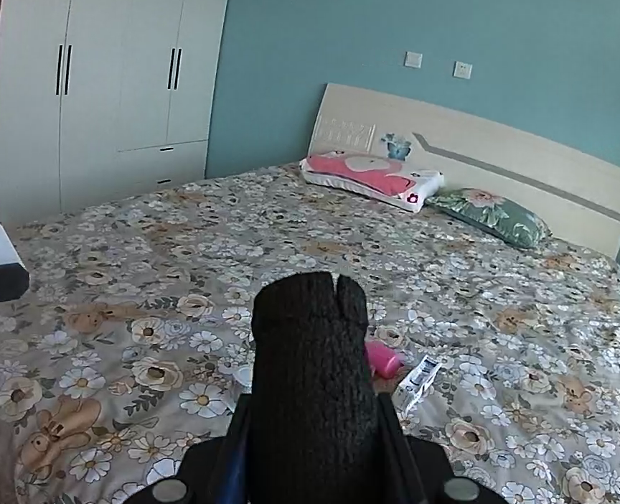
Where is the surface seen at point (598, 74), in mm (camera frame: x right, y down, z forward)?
(1404, -924, 1712)

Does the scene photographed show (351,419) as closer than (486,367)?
Yes

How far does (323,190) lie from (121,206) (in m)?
0.958

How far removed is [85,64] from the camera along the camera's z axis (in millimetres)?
1998

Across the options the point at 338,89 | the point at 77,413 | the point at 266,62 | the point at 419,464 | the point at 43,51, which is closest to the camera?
the point at 419,464

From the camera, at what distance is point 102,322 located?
79.9cm

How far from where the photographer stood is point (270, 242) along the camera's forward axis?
1.334 meters

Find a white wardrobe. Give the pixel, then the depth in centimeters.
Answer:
(102, 62), 208.8 centimeters

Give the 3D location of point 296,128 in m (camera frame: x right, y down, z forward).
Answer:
(-0.082, -0.768, 2.676)

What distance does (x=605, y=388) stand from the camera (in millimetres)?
843

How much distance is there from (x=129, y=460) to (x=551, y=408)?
2.550ft

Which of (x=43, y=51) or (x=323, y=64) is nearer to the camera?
(x=43, y=51)

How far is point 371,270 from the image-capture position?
1.285 m

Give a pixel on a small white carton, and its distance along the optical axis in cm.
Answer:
(417, 380), 73.0 cm

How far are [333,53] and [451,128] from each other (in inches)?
33.08

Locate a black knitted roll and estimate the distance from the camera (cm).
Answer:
(315, 443), 8.8 cm

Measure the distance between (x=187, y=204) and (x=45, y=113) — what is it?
1129 millimetres

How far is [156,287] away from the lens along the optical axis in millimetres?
972

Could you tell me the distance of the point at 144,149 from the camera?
2.586 m

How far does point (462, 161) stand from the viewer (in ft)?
7.019
